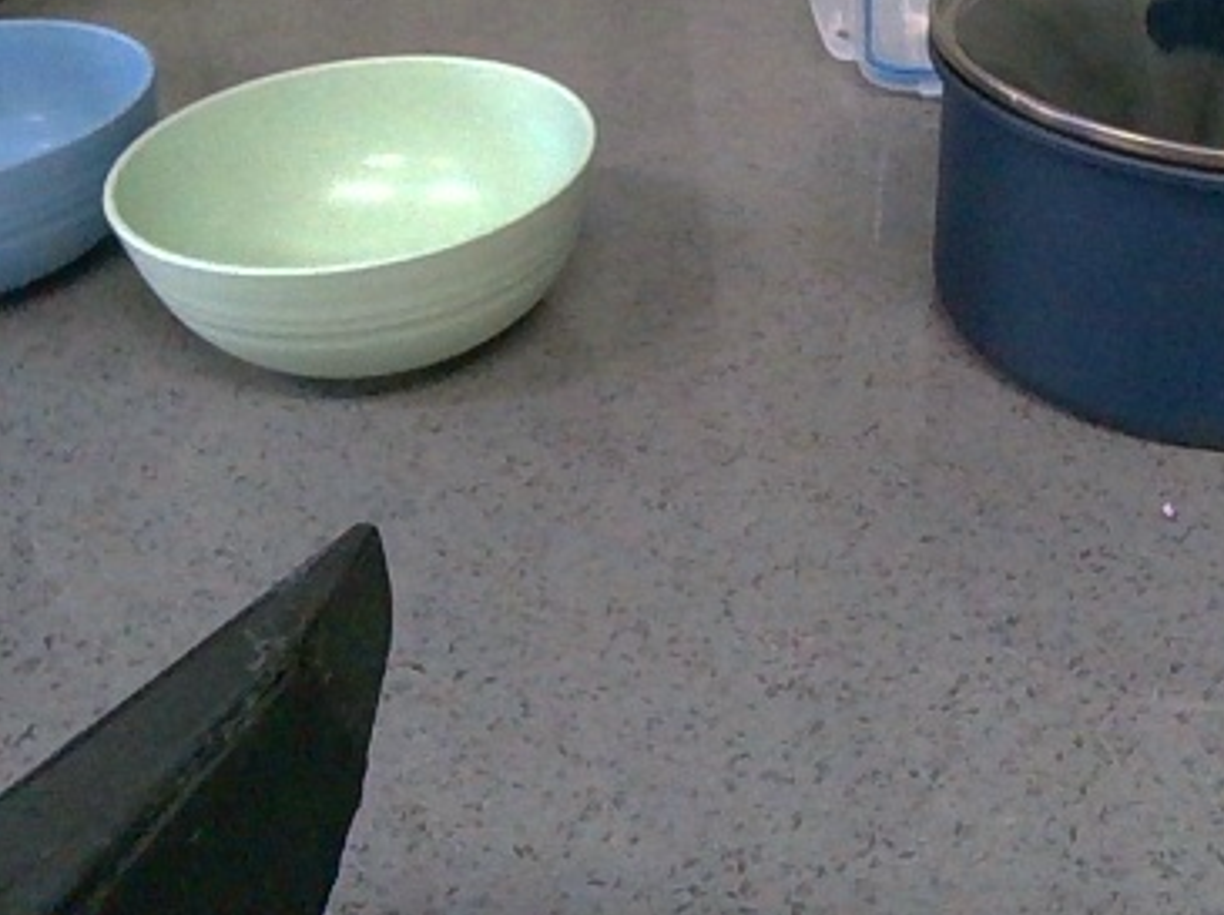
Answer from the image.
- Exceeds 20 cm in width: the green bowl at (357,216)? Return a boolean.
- False
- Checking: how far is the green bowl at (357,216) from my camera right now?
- Roughly 44.1 cm from the viewpoint.
